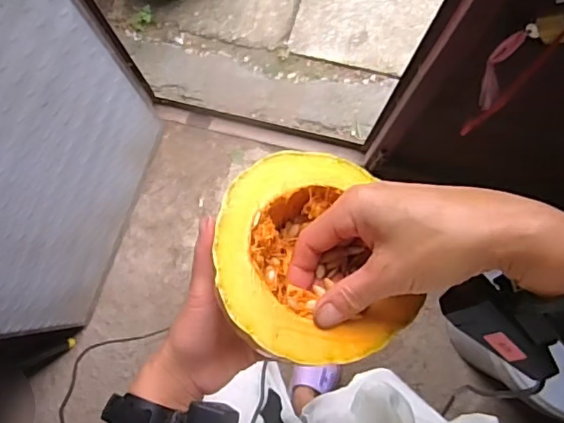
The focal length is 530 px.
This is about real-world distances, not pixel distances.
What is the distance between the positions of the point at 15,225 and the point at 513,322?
0.803 m

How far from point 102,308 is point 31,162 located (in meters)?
0.686

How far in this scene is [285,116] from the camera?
57.72 inches

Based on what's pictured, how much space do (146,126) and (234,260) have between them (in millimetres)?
1085

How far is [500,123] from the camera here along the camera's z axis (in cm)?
147.4

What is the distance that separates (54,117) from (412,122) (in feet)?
2.179

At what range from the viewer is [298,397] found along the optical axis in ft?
4.320

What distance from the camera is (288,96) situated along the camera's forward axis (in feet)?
4.847

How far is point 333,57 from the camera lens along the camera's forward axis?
1.590 m

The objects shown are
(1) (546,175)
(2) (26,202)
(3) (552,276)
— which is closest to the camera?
(3) (552,276)

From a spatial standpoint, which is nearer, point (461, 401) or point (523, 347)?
point (523, 347)

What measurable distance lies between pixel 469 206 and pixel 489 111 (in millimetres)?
602

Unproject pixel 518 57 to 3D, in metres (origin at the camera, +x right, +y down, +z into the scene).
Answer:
(0.299, -0.197, 0.738)

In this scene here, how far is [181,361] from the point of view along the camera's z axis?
38.4 cm

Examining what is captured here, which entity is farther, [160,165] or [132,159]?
[160,165]

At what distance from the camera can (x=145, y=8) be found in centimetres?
161.0

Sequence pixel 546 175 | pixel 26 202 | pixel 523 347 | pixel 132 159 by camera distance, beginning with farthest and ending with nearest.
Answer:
1. pixel 546 175
2. pixel 132 159
3. pixel 26 202
4. pixel 523 347

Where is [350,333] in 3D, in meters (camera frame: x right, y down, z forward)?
(0.041, 0.076, 0.335)

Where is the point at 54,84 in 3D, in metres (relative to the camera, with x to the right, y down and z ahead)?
(-0.373, -0.208, 0.837)

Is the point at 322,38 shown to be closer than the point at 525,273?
No

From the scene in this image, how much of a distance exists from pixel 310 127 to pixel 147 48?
0.539 metres

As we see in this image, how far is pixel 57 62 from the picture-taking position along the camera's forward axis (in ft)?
2.697

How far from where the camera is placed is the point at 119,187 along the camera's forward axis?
131.0 cm
